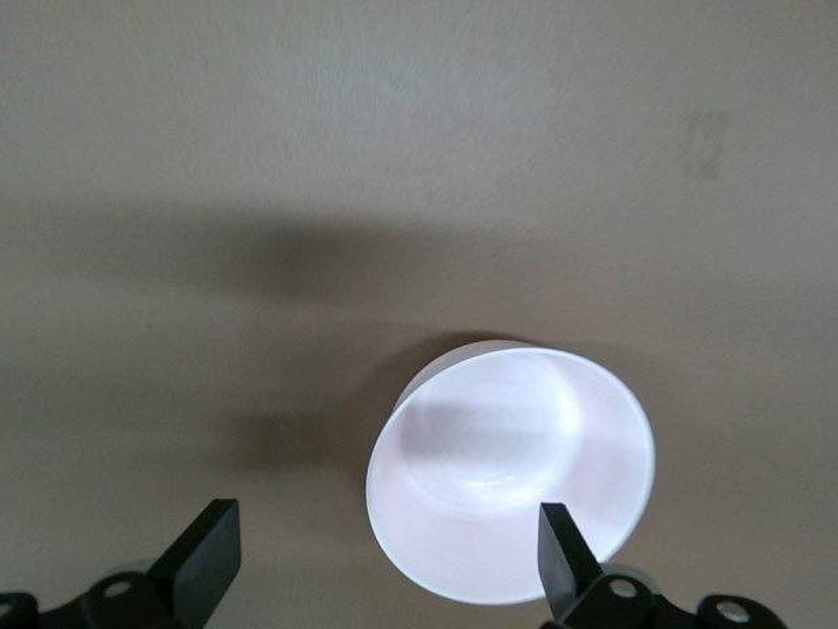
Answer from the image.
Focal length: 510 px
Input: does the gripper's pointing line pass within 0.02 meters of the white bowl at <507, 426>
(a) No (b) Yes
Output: (a)
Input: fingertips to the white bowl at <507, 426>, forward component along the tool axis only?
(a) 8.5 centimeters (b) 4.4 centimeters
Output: (a)
